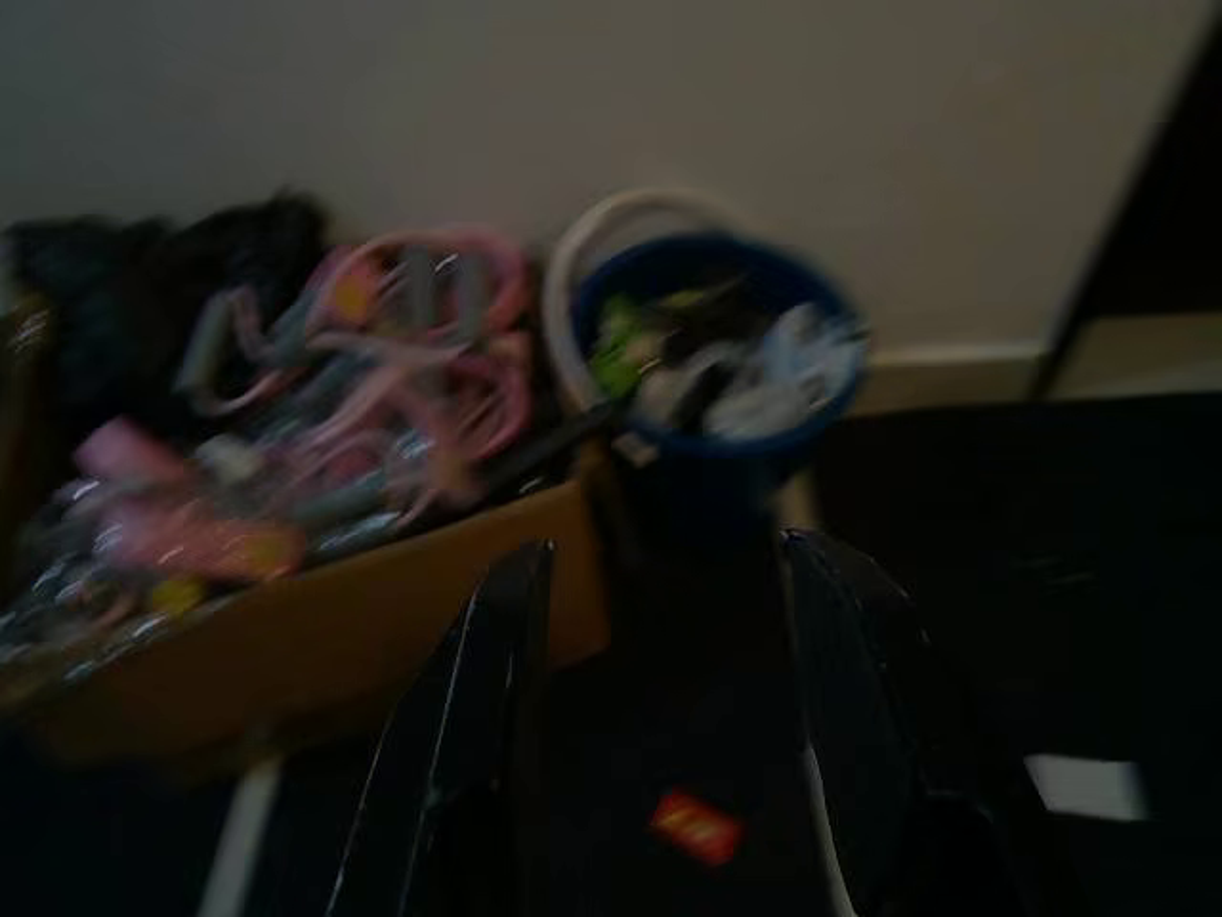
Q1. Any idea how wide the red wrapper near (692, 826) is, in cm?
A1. I'd put it at 4.9 cm.

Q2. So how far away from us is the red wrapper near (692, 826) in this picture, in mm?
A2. Close to 773 mm.

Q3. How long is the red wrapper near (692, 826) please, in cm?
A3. I'd put the red wrapper near (692, 826) at 8.4 cm.

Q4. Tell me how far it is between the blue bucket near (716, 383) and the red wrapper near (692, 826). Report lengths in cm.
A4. Estimated: 44.5 cm.

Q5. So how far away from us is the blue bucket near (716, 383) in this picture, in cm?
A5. Close to 77.8 cm.

